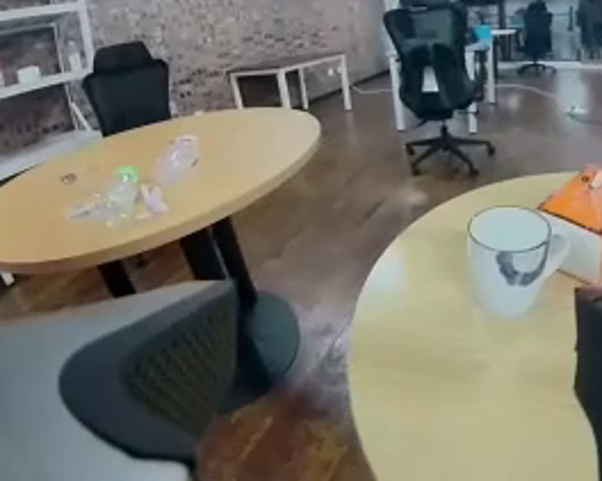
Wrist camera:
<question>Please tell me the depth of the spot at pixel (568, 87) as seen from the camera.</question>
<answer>Approx. 3119 mm</answer>
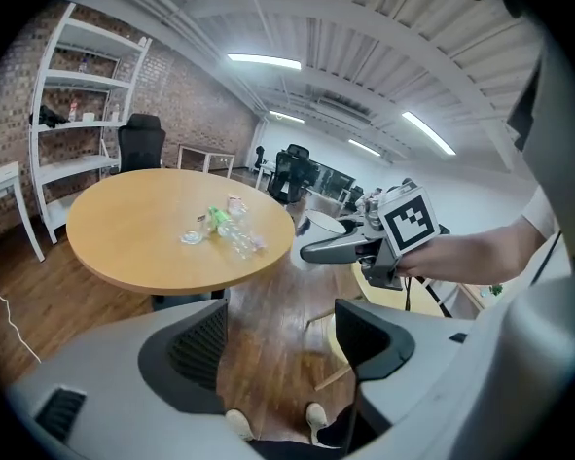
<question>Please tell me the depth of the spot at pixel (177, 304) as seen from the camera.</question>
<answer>Approx. 793 mm</answer>
